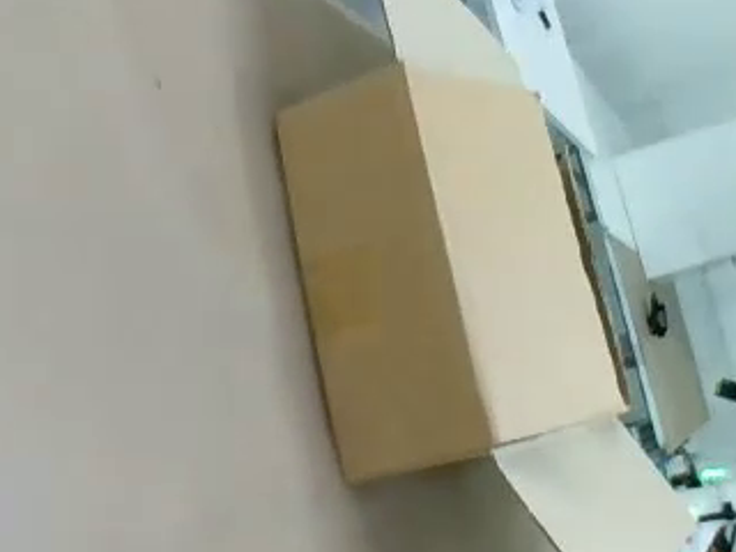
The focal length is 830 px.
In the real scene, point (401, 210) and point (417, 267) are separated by 0.04 m, point to point.
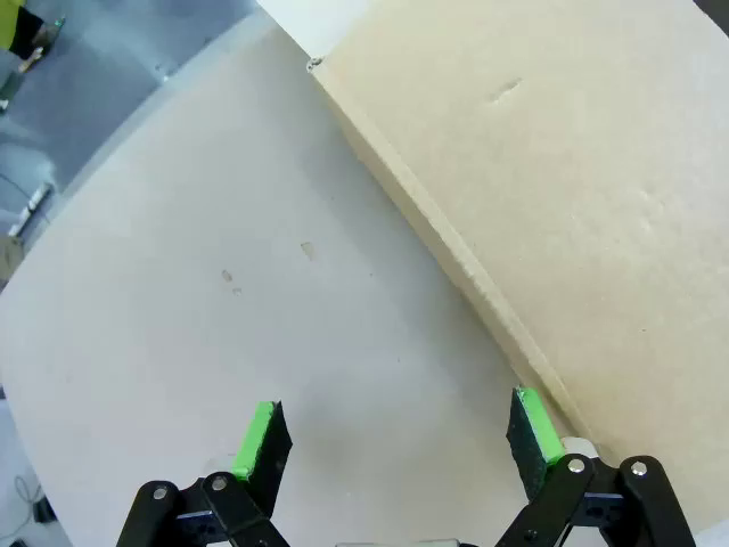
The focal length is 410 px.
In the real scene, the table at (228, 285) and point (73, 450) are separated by 0.18 m, point to point.
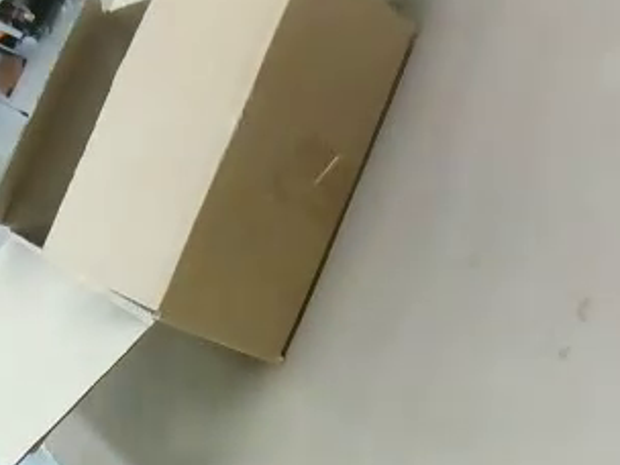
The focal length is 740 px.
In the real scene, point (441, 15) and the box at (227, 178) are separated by 0.20 m, point to point.
